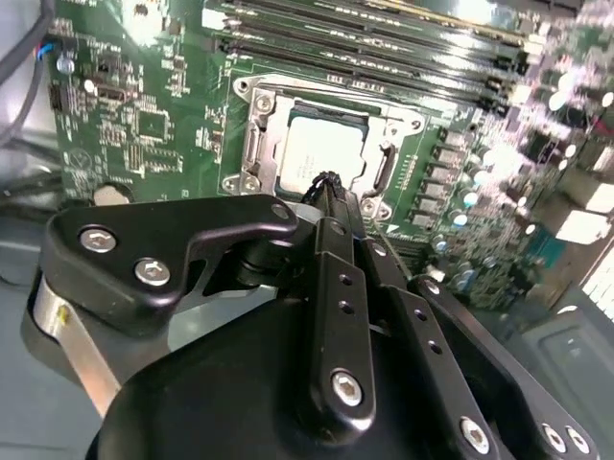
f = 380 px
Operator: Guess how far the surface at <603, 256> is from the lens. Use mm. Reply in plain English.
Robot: I'd say 211 mm.
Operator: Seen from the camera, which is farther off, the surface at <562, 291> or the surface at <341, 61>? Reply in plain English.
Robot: The surface at <562, 291> is the farther one.
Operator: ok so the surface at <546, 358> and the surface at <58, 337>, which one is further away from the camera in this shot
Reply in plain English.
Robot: The surface at <546, 358> is deeper.
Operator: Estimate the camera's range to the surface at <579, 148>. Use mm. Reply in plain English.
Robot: The camera is 217 mm from the surface at <579, 148>.
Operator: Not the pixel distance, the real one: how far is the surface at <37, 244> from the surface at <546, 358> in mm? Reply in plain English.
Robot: Looks like 313 mm.
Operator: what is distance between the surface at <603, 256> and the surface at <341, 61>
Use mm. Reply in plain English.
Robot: Straight line: 181 mm.
